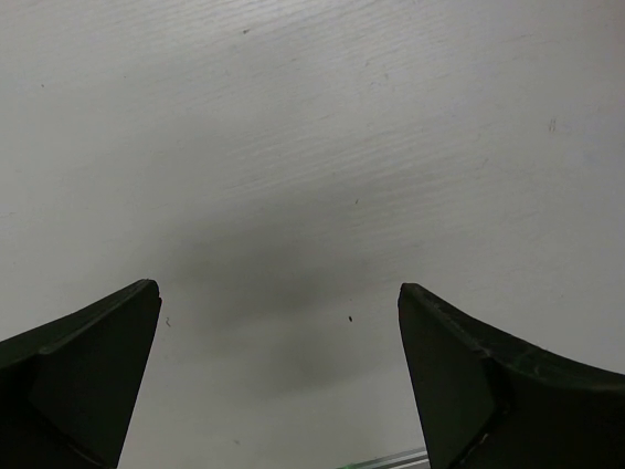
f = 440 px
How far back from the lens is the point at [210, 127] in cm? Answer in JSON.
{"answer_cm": 23.2}
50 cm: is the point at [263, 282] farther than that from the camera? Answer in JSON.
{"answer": false}
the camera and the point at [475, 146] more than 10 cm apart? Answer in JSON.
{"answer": true}
